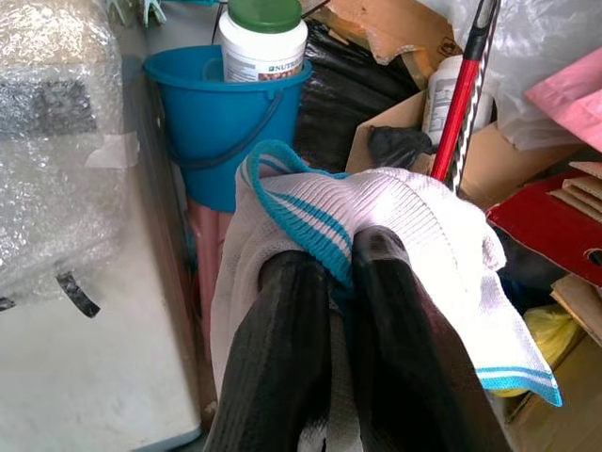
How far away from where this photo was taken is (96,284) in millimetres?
441

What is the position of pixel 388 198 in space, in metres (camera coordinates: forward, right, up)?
(0.106, 0.024, 0.006)

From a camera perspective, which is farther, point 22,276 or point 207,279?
point 207,279

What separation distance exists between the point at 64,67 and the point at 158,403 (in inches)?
22.13

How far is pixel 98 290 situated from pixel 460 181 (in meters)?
0.527

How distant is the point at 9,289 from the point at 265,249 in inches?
16.83

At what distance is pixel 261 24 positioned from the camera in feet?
1.721

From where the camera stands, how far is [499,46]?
597mm

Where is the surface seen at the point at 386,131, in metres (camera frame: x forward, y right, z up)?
(0.716, 0.161, 0.164)

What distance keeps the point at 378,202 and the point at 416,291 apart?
1.52 inches

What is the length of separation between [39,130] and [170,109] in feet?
0.896

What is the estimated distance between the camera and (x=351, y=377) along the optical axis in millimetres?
74

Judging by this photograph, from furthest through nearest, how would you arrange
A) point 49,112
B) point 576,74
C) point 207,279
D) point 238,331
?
point 207,279
point 576,74
point 49,112
point 238,331

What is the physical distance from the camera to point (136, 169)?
404 mm

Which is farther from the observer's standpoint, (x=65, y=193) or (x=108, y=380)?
(x=108, y=380)

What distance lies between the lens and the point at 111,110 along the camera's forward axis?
346 millimetres

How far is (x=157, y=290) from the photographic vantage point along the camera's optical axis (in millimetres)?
498

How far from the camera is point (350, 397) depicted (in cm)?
7.3

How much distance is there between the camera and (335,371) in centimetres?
7.4

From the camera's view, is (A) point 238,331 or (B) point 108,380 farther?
(B) point 108,380

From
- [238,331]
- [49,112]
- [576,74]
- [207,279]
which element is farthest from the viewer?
[207,279]

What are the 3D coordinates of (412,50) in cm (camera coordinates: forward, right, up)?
(76.8, 22.6, 33.9)

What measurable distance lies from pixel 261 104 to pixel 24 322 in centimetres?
41.8
